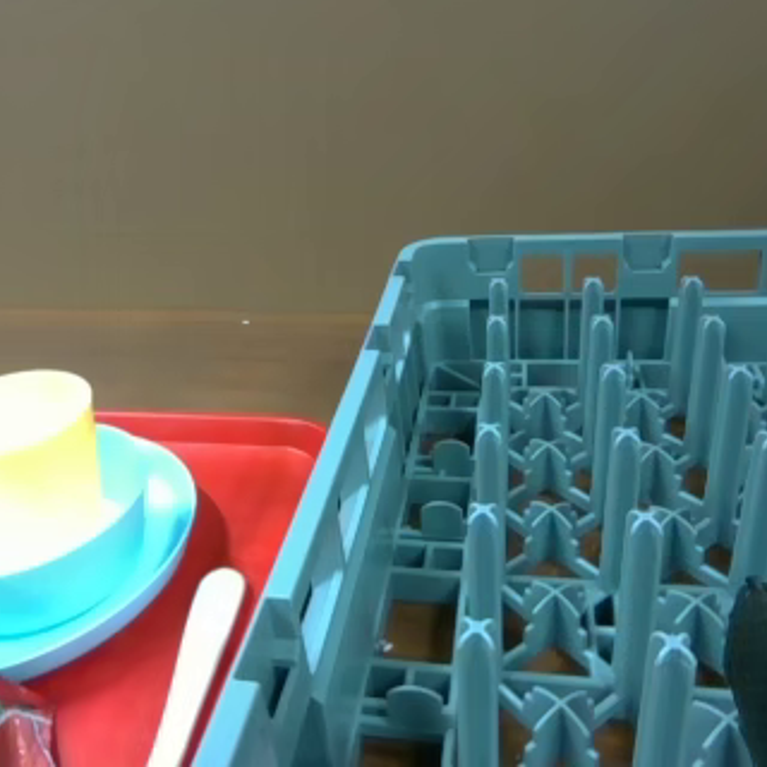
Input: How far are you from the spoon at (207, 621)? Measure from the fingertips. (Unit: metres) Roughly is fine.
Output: About 0.27 metres.
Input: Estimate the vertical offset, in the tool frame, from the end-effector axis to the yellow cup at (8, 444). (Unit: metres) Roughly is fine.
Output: Down 0.11 metres.
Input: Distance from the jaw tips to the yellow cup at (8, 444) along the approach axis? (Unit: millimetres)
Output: About 216 millimetres.
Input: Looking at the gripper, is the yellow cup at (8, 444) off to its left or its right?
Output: Left.
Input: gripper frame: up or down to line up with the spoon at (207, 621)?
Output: Down.
